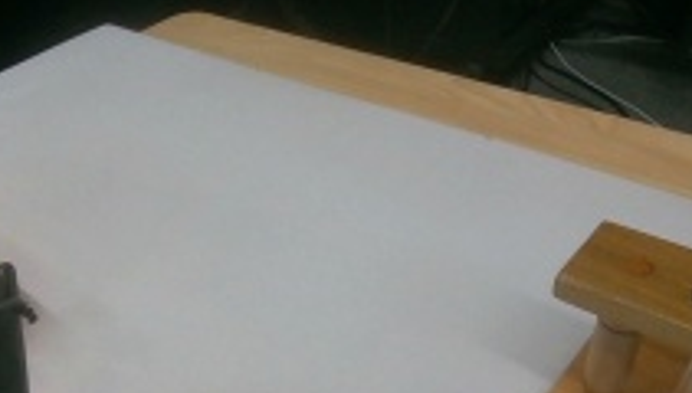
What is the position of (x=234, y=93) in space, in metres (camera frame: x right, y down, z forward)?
(-0.083, -0.076, 0.530)

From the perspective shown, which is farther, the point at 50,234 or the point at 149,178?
the point at 149,178

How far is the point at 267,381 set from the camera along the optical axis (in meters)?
0.301

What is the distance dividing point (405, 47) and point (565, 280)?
154.7cm

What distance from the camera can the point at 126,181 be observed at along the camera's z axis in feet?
1.445

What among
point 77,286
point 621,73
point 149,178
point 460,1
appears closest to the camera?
point 77,286

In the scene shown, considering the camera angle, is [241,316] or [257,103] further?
[257,103]

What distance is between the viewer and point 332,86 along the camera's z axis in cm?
56.9

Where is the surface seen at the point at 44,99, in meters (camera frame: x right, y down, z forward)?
(-0.236, -0.076, 0.546)

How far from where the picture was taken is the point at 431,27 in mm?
1669

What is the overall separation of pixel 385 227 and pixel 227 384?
5.03 inches

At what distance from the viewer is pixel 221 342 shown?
1.056ft

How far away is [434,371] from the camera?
301 millimetres

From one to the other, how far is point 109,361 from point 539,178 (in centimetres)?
25.2

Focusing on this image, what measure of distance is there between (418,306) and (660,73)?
174.1 centimetres

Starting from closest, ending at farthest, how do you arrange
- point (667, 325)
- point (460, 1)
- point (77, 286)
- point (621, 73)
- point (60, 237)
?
point (667, 325) < point (77, 286) < point (60, 237) < point (460, 1) < point (621, 73)

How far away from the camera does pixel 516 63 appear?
1.891 metres

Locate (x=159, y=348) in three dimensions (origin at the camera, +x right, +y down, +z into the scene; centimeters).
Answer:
(-8.7, 7.1, 32.0)

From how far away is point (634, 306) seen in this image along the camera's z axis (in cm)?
20.7

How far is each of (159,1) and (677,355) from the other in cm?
142.9

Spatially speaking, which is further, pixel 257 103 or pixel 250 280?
pixel 257 103

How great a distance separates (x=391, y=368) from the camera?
304mm
